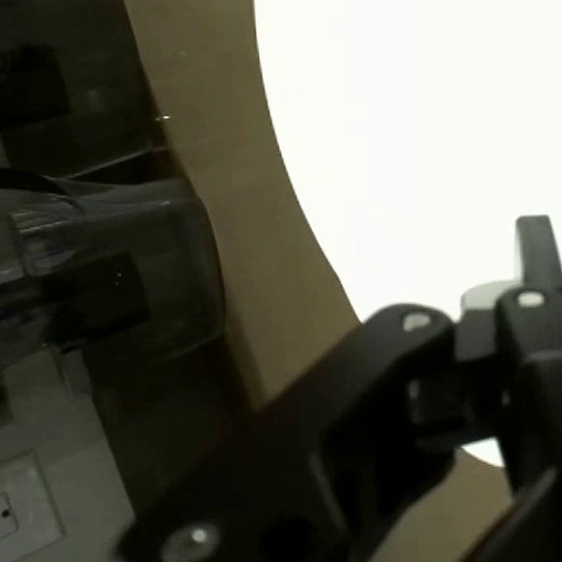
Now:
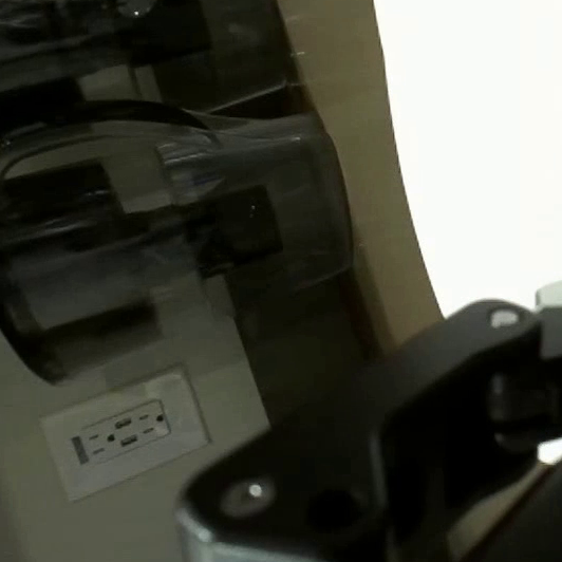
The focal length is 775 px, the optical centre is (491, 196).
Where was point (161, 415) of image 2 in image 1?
[6, 510]
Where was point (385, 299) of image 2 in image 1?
[260, 363]
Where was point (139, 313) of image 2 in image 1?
out of view
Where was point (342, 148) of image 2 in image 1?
[214, 211]
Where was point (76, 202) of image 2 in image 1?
out of view
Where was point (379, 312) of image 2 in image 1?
[254, 377]
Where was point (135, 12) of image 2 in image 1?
out of view
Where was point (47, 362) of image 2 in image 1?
out of view
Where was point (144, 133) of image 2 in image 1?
out of view
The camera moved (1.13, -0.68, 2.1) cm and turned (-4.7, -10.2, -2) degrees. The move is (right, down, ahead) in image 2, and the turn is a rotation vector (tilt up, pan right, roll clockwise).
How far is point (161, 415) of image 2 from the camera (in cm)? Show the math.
Same point in image 1: (6, 510)
Lens distortion: small
With the camera's turn undone = (6, 510) rotated by (4.7, 10.2, 2) degrees = (182, 402)
Parallax in x = 182 - 161 = 21 px
Pixels from centre = 182 - 491 = -309 px
Depth = (focal length · move right - pixels from centre · move ahead) / parallax = (775 · 1.13 - (-309) · 2.1) / 21 = (875.75 - (-648.9)) / 21 = 1524.65 / 21 = 72.6 cm
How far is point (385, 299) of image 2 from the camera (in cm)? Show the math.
Same point in image 1: (260, 363)
Lens distortion: small
With the camera's turn undone = (260, 363) rotated by (4.7, 10.2, 2) degrees = (402, 287)
Parallax in x = 402 - 385 = 17 px
Pixels from centre = 402 - 491 = -89 px
Depth = (focal length · move right - pixels from centre · move ahead) / parallax = (775 · 1.13 - (-89) · 2.1) / 17 = (875.75 - (-186.9)) / 17 = 1062.65 / 17 = 62.5 cm
